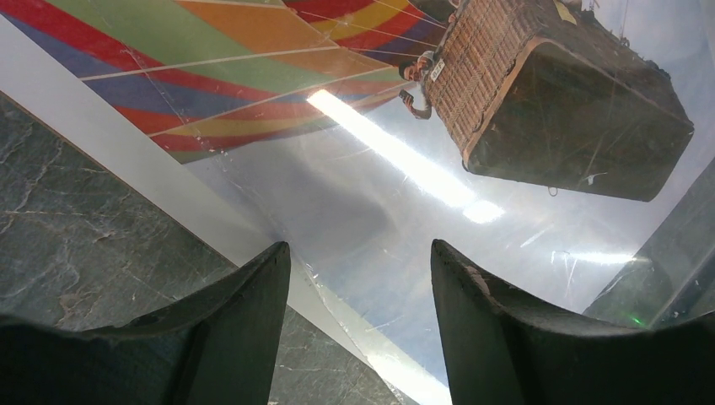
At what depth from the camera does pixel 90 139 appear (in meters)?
0.116

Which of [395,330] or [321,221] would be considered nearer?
[321,221]

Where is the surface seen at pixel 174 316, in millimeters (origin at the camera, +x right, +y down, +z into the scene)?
(-39, 23, 74)

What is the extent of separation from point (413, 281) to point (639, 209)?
174 mm

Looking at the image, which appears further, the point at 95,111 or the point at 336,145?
the point at 336,145

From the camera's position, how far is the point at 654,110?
0.733ft

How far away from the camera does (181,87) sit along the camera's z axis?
0.123 meters

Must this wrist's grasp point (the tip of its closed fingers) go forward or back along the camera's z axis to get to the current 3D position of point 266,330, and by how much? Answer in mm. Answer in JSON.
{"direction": "back", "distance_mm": 38}

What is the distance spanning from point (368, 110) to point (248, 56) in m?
0.051

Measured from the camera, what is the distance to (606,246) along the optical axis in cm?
23.8

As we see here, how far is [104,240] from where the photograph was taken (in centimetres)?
13.0

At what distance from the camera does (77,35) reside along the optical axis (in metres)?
0.109

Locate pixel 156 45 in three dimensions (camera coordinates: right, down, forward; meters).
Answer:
(-0.067, -0.051, 0.118)

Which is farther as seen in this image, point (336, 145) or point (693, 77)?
point (693, 77)

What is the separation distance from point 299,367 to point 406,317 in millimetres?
58

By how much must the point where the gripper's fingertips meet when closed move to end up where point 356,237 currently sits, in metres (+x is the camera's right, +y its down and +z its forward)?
(-0.001, -0.003, 0.015)

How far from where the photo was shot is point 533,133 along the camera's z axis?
19.1 cm

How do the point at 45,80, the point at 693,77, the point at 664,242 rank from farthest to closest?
the point at 664,242
the point at 693,77
the point at 45,80

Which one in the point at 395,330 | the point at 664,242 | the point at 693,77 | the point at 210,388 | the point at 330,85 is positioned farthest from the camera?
the point at 664,242

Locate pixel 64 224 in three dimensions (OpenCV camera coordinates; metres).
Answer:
(-0.103, 0.007, 0.124)

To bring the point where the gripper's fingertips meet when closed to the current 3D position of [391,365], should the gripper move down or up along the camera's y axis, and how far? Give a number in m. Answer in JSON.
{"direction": "down", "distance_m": 0.066}

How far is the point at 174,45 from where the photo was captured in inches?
4.71

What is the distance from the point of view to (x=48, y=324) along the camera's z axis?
129 mm

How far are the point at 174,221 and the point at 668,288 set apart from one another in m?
0.357

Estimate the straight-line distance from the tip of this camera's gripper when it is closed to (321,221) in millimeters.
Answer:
20

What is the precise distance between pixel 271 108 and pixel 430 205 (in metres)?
0.086
